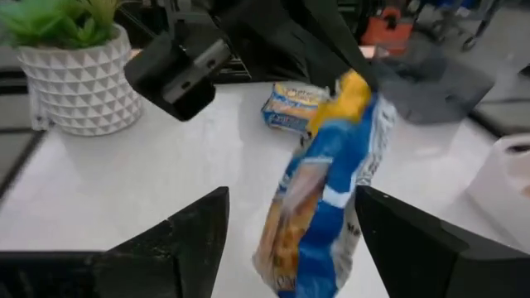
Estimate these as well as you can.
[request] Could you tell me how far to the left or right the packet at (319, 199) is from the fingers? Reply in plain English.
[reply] For the packet at (319, 199): 1 cm to the right.
